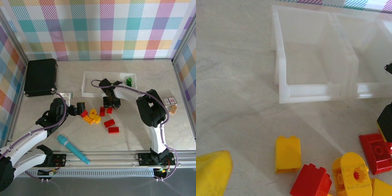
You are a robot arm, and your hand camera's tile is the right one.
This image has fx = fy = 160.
How far off is the yellow bricks at <288, 153> from whoever took this picture? Use a full sentence.
Along the camera's viewing axis, the yellow bricks at <288, 153> is 20 cm out.
For my lab report, what is the width of the yellow bricks at <288, 153>? Use a full sentence.
From the image, the width of the yellow bricks at <288, 153> is estimated at 3 cm.
